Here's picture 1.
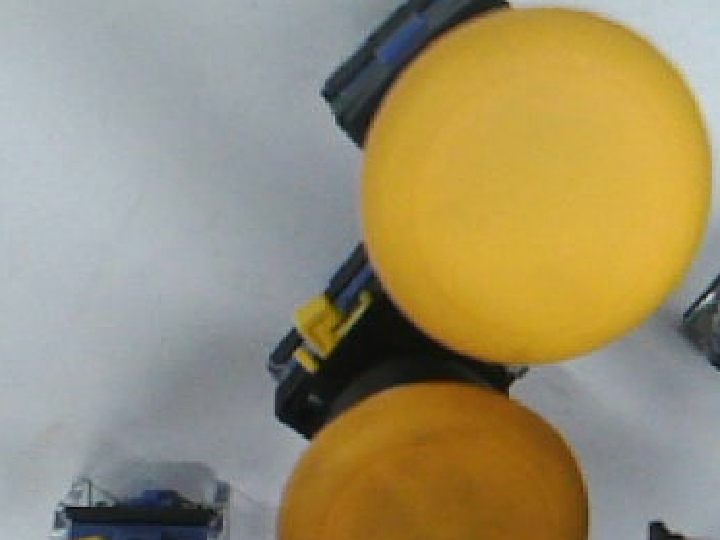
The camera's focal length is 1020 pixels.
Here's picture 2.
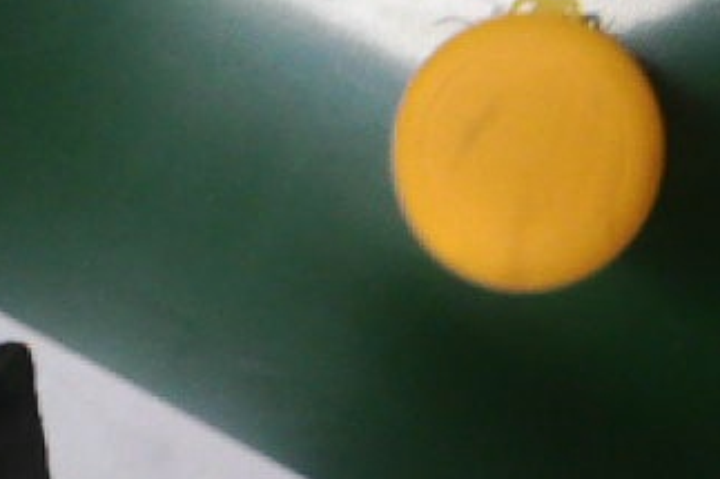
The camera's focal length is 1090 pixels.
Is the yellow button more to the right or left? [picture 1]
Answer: Right.
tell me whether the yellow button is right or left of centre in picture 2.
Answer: Right.
